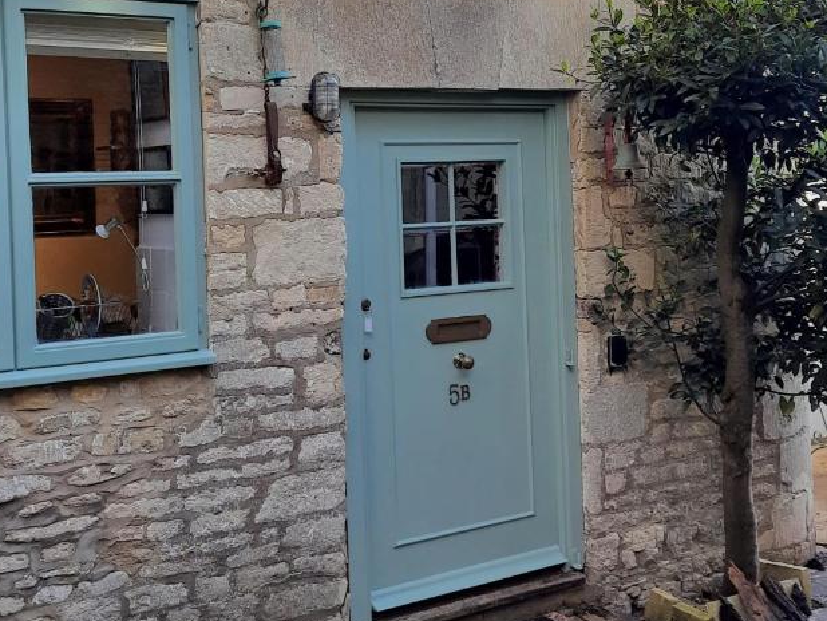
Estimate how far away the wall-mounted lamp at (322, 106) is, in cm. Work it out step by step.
Edges: (325, 70), (324, 132)
Actual size ≈ 24.3 cm
Size in the image = √((325 − 324)² + (132 − 70)²) = 62 px
Focal length ≈ 1130 px
Depth = focal length × actual size / size in the image = 1130 × 24.3 / 62 = 442.9 cm
